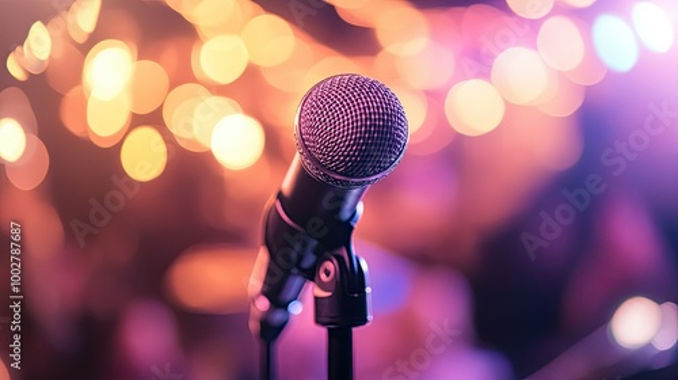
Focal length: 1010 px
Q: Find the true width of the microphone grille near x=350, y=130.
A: ~2.0 in
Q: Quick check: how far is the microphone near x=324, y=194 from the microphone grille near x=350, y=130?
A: ~1.5 in
